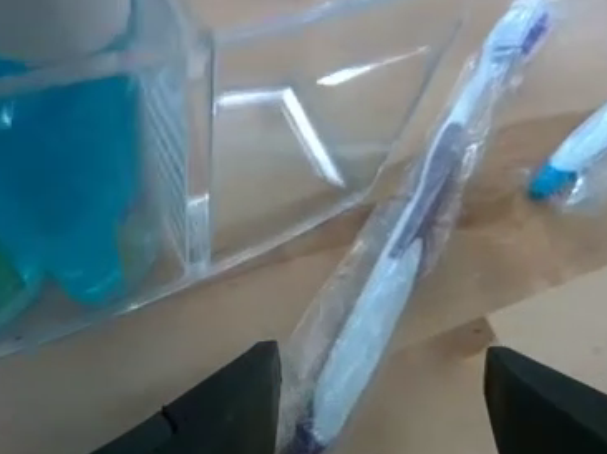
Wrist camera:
Counting only the direction the gripper points, the toothbrushing station at (183, 168) is ahead of the jaw tips by 5.4 cm.
The left/right gap between the gripper fingers and the toothbrushing station at (183, 168) measures 5.3 cm left.
In its own frame, the gripper should go toward the wrapped toothbrush at (395, 269) by 0.7 cm right and 0.5 cm up.
To point right at the toothbrushing station at (183, 168), the image-frame shift for the gripper is up.
In the gripper's forward direction, the gap from the tips to the wrapped toothbrush at (395, 269) measures 4.5 cm.
